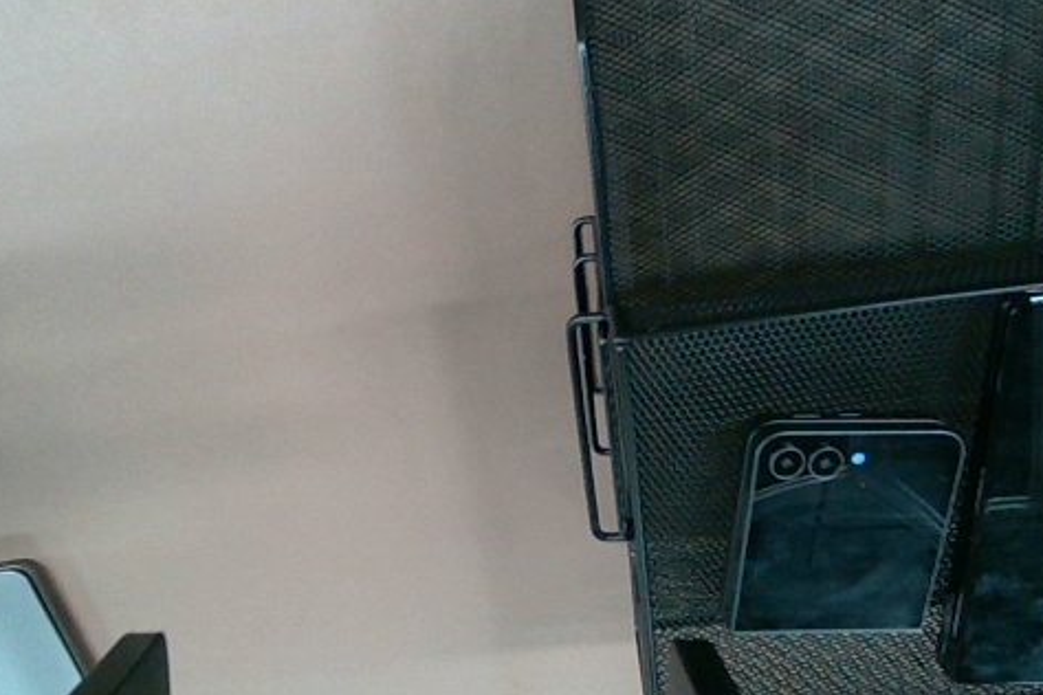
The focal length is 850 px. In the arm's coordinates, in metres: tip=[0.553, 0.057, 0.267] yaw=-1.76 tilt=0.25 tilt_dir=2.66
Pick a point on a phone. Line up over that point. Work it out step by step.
Phone: pixel (846, 495)
Spot straight below the gripper: (494, 281)
Offset right in the image ≈ 0.128 m
Offset up in the image ≈ -0.037 m
Image right, in the arm's axes = (cos(yaw), sin(yaw)) = (cos(-1.76), sin(-1.76)) = (-0.188, -0.982)
Image up, in the arm's axes = (-sin(yaw), cos(yaw)) = (0.982, -0.188)
Move = offset right × image right + offset up × image up = 0.128 × (-0.188, -0.982) + (-0.037) × (0.982, -0.188) = (-0.060, -0.119) m
Goal = tip + move = (0.553, 0.057) + (-0.060, -0.119) = (0.493, -0.062) m
Distance to move = √((-0.060)² + (-0.119)²) = 0.133 m
Lined up already (within 0.02 m)? 0.133 ≥ 0.02, so no
